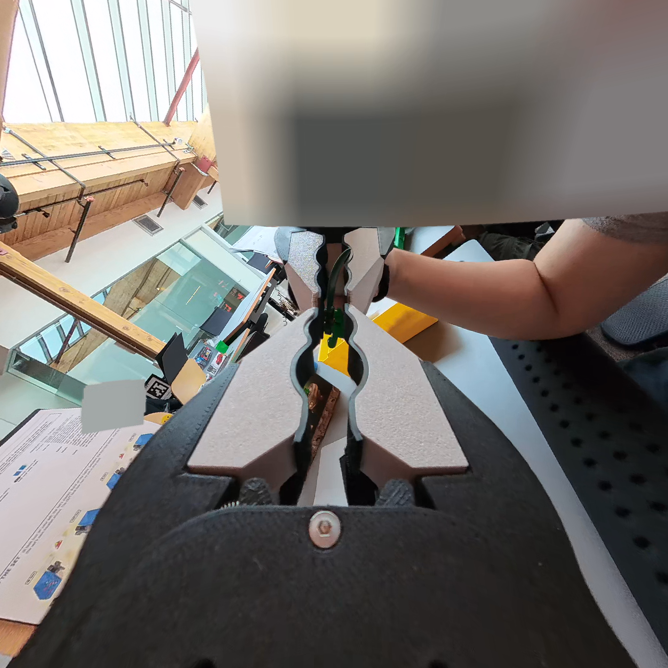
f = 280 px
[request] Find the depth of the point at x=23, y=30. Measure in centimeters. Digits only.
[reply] 328.8
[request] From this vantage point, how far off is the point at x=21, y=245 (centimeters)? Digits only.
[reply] 386.6
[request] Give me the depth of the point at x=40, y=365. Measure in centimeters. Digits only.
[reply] 347.2
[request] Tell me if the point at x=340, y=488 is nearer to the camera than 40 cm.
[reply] nope
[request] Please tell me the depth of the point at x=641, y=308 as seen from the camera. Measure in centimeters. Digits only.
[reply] 42.2
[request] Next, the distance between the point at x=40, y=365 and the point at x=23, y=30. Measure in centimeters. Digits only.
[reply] 395.5
